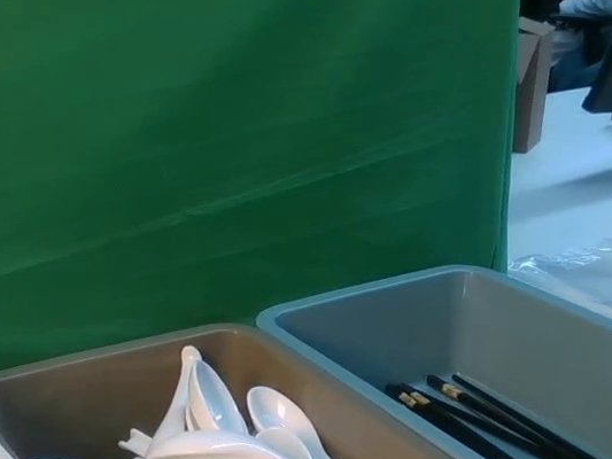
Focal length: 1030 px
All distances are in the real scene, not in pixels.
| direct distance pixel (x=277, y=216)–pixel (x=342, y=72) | 12 centimeters |
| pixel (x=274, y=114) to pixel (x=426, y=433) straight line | 26 centimeters |
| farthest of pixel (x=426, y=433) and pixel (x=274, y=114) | pixel (x=274, y=114) |
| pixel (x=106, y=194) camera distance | 68 centimeters |
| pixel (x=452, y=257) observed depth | 93 centimeters |
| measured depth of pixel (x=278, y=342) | 72 centimeters |
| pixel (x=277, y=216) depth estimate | 78 centimeters |
